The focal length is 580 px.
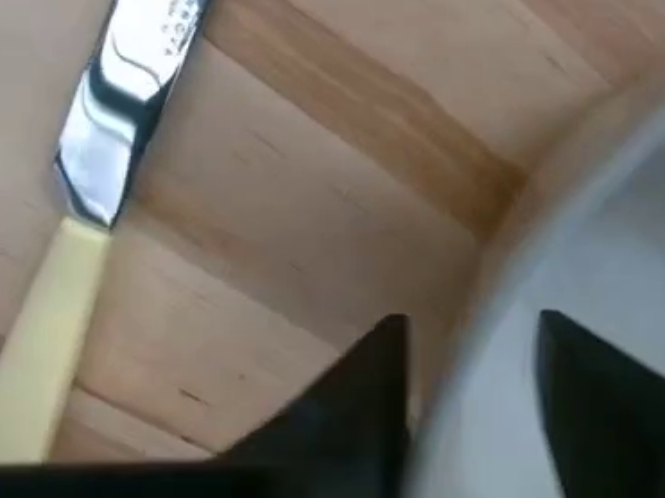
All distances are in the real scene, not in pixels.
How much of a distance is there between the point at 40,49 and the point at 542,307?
111 mm

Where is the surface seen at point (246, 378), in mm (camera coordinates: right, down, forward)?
(-20, 31, 143)

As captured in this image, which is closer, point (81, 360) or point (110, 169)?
point (110, 169)

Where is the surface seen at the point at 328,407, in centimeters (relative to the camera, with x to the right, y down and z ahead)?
(0.0, 1.8, 6.8)

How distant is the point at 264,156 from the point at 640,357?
10.0 cm

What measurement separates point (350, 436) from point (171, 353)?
87 mm

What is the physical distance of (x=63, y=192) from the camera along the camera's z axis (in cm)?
12.4

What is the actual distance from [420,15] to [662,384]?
3.01 inches

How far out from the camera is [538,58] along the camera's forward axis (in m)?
0.11

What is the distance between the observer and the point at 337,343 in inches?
5.43

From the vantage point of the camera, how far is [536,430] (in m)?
0.14

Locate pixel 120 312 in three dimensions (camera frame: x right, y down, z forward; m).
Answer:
(-0.046, 0.014, 0.136)

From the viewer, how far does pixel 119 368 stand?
5.58 inches

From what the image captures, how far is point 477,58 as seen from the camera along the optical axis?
10.9cm

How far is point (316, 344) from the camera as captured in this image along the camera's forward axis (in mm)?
138

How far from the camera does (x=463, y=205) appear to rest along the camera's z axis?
0.401 ft

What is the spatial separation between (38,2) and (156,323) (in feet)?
0.22

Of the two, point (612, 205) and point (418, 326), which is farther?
point (418, 326)

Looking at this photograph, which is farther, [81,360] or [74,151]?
[81,360]

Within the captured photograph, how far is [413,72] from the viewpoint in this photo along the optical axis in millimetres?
111

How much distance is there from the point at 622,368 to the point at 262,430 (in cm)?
4.7
